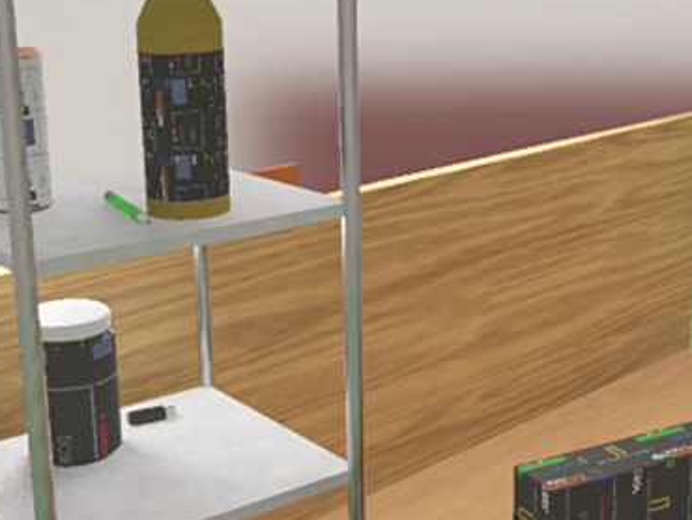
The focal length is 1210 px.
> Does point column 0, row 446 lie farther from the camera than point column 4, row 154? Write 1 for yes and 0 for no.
1
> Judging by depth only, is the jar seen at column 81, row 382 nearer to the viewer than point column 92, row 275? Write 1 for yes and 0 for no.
1
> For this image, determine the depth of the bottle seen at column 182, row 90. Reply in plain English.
Looking through the camera, the bottle seen at column 182, row 90 is about 0.936 m away.
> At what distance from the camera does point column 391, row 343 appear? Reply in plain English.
The z-distance from the camera to point column 391, row 343 is 1.566 m.
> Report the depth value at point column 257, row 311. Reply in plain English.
The camera is separated from point column 257, row 311 by 1.393 m.
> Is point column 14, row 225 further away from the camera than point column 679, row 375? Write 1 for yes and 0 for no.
0
